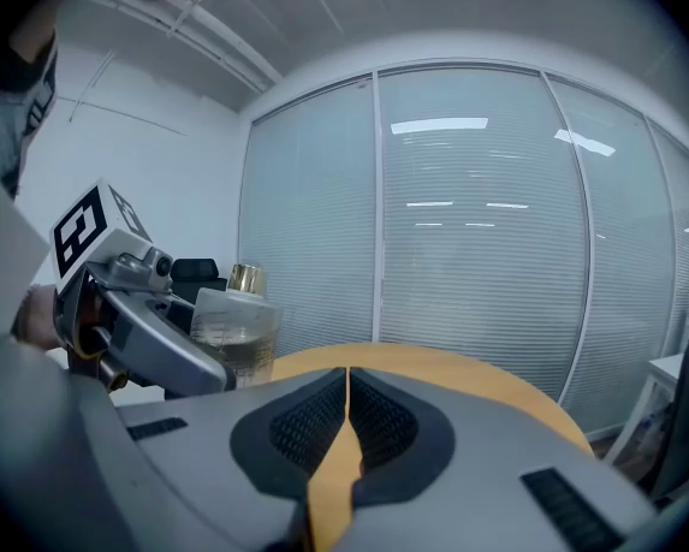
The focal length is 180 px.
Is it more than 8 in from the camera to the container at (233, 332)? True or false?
false
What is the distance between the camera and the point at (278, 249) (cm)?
around 112.7 cm
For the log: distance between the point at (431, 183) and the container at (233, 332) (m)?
around 0.944 m
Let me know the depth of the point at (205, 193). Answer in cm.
around 117.7 cm
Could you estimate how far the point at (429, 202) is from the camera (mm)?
around 773 mm
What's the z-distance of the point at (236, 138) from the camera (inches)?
around 51.7 in
